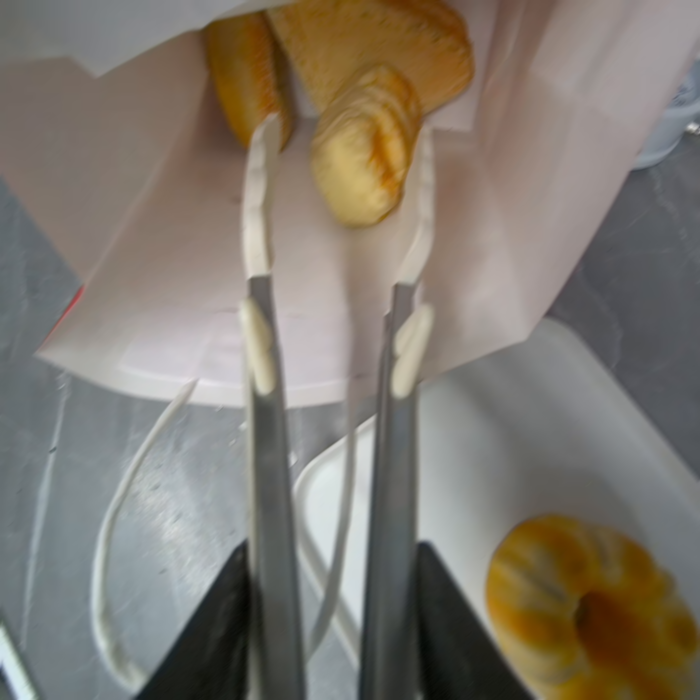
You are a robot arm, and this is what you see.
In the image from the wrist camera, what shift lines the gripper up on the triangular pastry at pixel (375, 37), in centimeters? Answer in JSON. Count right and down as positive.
{"right_cm": 2.9, "down_cm": -13.0}
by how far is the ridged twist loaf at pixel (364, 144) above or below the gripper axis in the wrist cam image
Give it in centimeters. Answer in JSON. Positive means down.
{"down_cm": -7.9}
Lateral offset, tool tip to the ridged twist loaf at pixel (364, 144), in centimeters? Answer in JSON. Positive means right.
{"right_cm": 2.0}
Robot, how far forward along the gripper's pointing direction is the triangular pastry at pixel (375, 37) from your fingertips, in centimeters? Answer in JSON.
{"answer_cm": 21.1}
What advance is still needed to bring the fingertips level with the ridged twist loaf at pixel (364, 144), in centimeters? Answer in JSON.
{"answer_cm": 15.9}
